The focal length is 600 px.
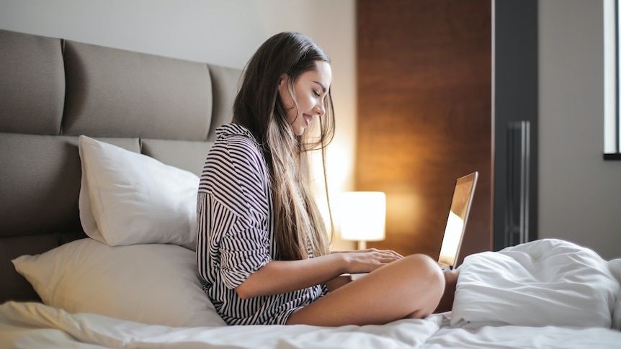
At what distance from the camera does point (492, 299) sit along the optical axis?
1360 millimetres

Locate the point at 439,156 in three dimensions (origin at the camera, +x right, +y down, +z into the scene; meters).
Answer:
(0.73, -0.10, 3.39)

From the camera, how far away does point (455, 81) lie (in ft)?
11.0

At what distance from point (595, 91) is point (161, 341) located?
306 cm

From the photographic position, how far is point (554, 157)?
11.5 feet

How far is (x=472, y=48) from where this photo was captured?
3312 mm

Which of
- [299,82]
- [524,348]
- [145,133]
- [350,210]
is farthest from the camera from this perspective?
[350,210]

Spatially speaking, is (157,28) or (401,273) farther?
(157,28)

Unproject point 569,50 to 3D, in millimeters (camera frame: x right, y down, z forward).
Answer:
(1497, -716, 3480)

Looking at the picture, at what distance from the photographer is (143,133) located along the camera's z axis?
204 cm

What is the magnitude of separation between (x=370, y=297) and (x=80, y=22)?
1395mm

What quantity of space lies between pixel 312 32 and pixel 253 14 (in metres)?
0.53

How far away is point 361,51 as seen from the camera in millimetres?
3635

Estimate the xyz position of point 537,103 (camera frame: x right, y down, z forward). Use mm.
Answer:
(1344, -422, 3559)

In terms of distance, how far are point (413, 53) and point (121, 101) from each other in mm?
2021

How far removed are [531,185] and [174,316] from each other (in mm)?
2688

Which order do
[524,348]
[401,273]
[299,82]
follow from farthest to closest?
[299,82]
[401,273]
[524,348]

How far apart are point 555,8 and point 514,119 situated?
2.23ft

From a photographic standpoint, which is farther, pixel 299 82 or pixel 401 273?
pixel 299 82

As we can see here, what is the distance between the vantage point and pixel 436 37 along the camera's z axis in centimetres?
341

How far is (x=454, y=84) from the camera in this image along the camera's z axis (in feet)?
11.0

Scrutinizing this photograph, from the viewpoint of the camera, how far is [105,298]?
4.76 feet

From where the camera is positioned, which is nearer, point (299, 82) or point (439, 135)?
point (299, 82)
